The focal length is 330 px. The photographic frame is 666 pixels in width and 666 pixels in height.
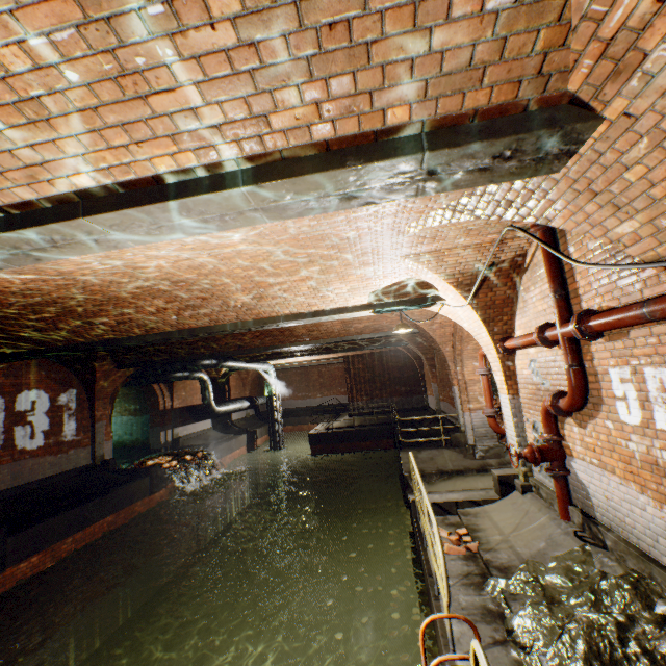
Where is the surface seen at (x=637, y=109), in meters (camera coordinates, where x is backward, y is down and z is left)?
(-1.87, -1.25, -1.71)

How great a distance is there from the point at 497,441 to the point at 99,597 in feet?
43.8

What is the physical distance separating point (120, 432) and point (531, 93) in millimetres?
22142

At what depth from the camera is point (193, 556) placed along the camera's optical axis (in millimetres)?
15039

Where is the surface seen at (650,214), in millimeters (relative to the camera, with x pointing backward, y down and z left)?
(-2303, -817, -2198)

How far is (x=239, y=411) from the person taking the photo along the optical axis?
88.1 feet

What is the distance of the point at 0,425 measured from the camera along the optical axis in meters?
10.2

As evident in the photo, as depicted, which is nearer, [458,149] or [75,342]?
[458,149]

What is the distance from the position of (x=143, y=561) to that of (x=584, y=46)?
16517 mm

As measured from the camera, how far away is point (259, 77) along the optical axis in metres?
1.79

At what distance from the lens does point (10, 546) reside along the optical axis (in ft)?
26.5

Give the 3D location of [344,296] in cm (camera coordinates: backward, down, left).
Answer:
(-671, -74, -24)

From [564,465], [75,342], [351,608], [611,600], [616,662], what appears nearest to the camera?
[616,662]

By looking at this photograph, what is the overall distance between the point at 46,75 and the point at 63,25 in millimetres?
315

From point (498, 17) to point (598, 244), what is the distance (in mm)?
3109

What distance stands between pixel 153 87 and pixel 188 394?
20.6 meters

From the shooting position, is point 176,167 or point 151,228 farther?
point 151,228

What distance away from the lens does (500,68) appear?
1.83 meters

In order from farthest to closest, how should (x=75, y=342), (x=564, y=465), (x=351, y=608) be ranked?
(x=351, y=608)
(x=75, y=342)
(x=564, y=465)

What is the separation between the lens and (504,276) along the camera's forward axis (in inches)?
232

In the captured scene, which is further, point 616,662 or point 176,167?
point 616,662

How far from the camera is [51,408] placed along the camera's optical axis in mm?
11797

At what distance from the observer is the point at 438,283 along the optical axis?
20.4 ft
